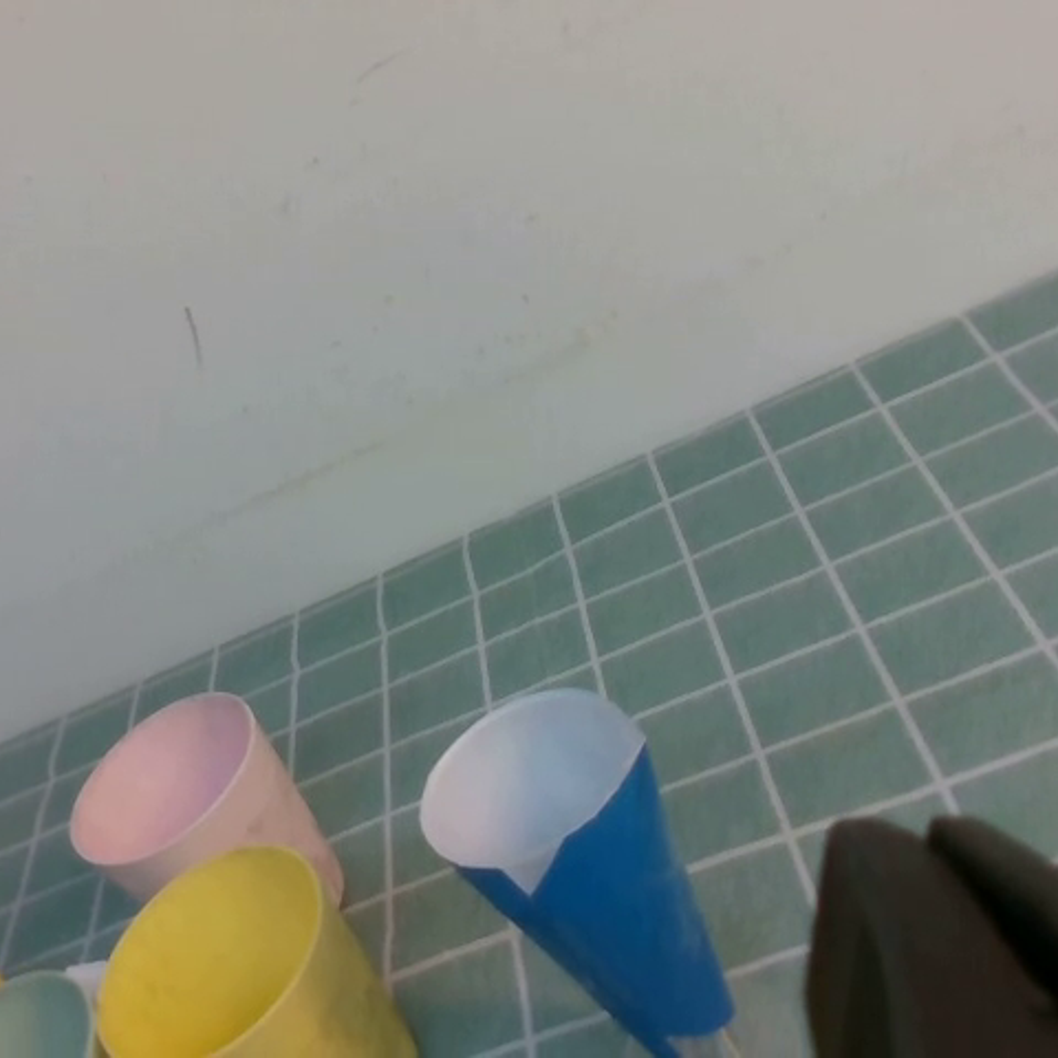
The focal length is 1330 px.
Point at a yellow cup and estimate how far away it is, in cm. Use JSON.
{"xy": [245, 959], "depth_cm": 39.9}
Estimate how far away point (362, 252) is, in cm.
52.2
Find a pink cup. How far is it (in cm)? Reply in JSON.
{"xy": [186, 796], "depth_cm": 48.0}
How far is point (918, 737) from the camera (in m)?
0.399
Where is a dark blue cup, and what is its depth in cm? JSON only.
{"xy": [565, 862], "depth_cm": 29.0}
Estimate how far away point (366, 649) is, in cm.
56.4
